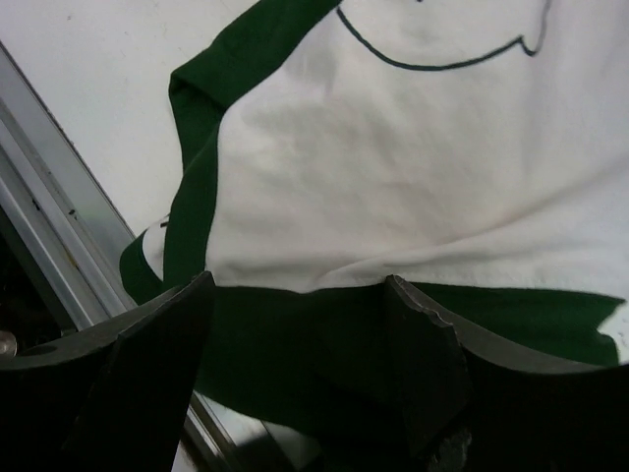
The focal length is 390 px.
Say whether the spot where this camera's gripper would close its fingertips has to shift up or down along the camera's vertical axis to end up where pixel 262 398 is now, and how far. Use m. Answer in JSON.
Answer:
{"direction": "down", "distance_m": 0.053}

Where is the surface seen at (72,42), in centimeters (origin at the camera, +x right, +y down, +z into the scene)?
(-15.4, -12.6, 24.1)

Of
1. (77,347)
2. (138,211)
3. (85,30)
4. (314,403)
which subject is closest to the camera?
(77,347)

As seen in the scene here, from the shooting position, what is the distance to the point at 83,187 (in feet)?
0.761

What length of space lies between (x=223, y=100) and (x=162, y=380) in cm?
15.0

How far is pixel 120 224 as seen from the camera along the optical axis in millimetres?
224

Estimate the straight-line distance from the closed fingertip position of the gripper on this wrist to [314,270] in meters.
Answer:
0.015

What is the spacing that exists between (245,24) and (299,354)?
17.2cm

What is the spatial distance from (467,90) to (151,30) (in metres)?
0.194

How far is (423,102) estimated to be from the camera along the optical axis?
0.463ft

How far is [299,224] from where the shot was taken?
6.30 inches

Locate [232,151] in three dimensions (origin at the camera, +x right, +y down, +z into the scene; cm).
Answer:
(-3.4, -3.7, 16.1)

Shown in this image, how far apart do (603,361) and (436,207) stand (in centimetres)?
8.5

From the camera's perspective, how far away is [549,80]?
141 mm

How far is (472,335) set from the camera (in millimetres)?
89

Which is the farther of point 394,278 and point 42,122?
point 42,122

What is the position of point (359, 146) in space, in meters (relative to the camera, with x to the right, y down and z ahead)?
(0.017, -0.037, 0.150)

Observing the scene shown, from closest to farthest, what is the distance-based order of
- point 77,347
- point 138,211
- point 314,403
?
1. point 77,347
2. point 314,403
3. point 138,211

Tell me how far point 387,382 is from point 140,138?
0.620ft

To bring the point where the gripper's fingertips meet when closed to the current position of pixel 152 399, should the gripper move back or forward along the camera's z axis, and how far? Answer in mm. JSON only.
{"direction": "back", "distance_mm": 55}

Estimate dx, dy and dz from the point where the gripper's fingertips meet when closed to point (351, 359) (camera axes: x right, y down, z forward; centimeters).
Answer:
(2.1, 3.1, 0.5)

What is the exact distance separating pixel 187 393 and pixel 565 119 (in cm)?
16.7

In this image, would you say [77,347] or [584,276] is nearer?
[77,347]

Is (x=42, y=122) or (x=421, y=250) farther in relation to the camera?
(x=42, y=122)

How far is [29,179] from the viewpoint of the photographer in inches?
9.48

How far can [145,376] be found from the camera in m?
0.091

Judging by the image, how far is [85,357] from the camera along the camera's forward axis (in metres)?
0.070
